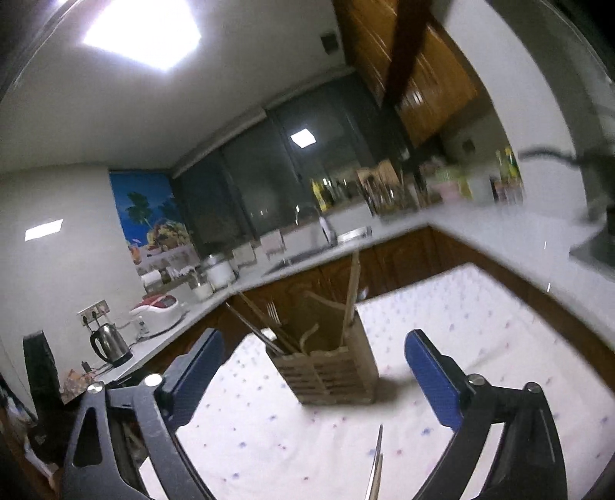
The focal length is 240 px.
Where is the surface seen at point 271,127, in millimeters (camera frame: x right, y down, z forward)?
(-398, -1299, 1979)

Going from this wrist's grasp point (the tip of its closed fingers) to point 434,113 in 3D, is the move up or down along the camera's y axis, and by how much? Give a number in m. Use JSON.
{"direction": "up", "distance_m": 0.853}

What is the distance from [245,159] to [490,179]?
2082 millimetres

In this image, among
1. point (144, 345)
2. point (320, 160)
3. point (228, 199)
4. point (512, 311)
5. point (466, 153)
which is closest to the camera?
point (512, 311)

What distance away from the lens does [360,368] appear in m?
0.308

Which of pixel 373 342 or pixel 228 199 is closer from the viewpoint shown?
pixel 373 342

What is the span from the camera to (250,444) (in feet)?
1.003

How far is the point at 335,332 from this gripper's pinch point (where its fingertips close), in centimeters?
25.4

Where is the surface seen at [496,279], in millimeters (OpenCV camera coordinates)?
(512, 42, 513)

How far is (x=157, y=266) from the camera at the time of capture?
5.984ft

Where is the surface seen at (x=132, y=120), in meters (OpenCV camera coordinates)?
(-1.344, -1.067, 1.128)

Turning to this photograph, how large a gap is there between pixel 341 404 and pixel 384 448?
124 mm

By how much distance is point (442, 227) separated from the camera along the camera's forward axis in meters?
0.927

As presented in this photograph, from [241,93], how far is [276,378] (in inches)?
82.28

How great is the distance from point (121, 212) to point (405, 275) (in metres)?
2.301

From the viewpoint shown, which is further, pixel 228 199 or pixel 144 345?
pixel 228 199

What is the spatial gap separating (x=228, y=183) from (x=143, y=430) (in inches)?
97.34

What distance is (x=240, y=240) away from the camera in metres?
2.328

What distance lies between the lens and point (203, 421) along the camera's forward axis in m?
0.391

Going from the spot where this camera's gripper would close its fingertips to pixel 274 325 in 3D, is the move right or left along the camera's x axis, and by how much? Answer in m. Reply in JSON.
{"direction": "left", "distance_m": 0.066}

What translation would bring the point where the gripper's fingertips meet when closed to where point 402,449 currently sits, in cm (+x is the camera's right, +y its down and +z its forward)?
(11.1, 19.5, 8.4)

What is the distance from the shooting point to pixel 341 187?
1867mm

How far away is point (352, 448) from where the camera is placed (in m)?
0.246

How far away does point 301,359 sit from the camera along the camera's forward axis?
1.102ft

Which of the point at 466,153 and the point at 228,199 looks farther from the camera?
the point at 228,199

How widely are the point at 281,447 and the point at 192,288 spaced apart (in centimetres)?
166.9

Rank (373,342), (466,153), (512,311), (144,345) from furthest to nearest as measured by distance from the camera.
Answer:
(466,153), (144,345), (373,342), (512,311)
